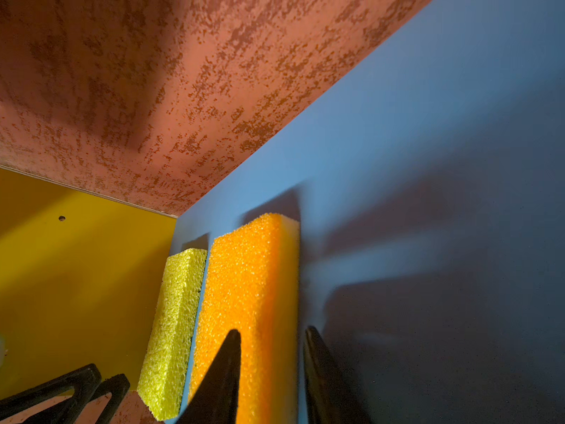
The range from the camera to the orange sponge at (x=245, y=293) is 0.119 m.
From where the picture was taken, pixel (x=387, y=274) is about 0.090 m away.
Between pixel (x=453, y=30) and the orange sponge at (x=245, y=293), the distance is 0.137 m.
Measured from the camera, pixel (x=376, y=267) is 0.094 m away.
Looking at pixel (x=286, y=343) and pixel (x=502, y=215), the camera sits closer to pixel (x=502, y=215).
